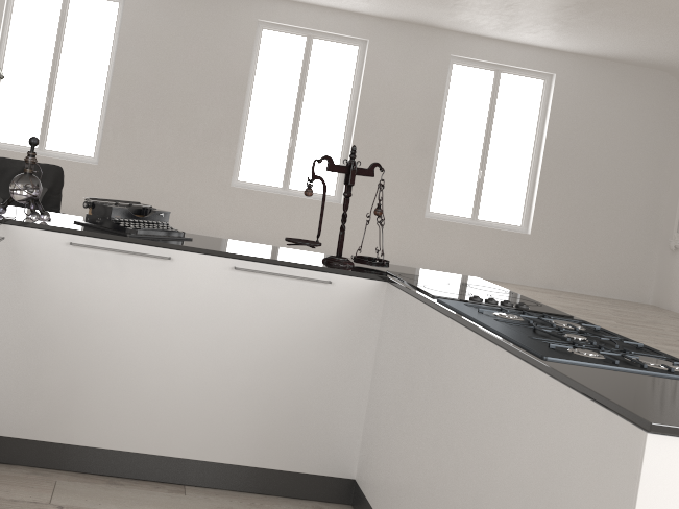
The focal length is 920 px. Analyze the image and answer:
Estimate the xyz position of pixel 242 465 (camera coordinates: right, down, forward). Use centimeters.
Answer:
(-37, 79, 356)

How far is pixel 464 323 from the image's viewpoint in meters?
2.73

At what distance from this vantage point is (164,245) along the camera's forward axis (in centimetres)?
341

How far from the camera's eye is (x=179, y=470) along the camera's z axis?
352cm

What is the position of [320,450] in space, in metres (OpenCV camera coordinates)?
(-0.08, 0.74, 3.61)

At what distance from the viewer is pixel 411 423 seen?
10.1 ft

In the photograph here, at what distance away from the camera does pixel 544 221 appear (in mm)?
15230

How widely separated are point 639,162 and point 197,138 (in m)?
7.23

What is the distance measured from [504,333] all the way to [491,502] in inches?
17.0

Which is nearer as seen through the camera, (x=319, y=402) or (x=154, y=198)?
(x=319, y=402)

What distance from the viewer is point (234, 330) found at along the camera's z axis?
349cm

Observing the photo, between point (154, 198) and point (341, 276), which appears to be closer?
point (341, 276)

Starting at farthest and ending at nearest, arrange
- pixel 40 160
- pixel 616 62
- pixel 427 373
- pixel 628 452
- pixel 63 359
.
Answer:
pixel 616 62, pixel 40 160, pixel 63 359, pixel 427 373, pixel 628 452

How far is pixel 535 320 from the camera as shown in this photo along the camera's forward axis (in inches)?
118

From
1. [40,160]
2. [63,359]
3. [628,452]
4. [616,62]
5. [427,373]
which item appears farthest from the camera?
[616,62]

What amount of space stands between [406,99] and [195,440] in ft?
38.0

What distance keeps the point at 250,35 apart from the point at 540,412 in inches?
491

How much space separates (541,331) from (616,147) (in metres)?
13.4

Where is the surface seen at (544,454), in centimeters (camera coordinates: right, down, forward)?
(45, 44, 214)

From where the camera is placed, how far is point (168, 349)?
11.3 ft

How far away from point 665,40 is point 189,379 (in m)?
11.1

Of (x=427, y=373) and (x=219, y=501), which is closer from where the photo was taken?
(x=427, y=373)

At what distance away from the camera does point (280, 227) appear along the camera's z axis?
47.2 ft
